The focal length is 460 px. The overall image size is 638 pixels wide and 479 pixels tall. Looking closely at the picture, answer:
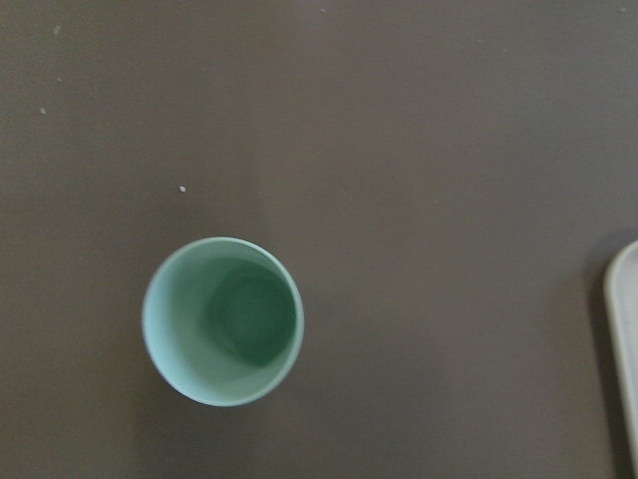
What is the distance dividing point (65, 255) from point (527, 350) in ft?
1.007

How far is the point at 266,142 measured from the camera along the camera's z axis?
0.313 metres

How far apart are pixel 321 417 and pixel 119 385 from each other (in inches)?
5.20

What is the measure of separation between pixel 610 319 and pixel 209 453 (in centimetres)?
26.1

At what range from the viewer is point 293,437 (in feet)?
0.952

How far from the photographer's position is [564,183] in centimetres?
30.0

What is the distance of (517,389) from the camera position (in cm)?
28.6

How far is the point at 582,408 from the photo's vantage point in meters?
0.283

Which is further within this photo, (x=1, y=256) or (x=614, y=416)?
(x=1, y=256)

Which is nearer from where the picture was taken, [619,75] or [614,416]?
[614,416]

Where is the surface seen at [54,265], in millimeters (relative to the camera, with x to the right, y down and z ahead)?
(-178, 16, 311)

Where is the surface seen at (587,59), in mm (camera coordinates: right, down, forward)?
(179, -122, 309)

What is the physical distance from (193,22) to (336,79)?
0.360 ft

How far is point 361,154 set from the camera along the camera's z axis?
30.9cm

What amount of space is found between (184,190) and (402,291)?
0.159 m

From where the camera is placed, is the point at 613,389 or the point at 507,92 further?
the point at 507,92

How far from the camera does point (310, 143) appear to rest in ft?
1.022

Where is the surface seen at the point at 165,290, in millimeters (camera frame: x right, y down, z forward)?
(-84, 27, 255)

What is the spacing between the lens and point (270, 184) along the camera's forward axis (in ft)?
1.016

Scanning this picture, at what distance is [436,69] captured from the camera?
1.028 ft

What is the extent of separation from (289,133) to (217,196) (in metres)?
0.064
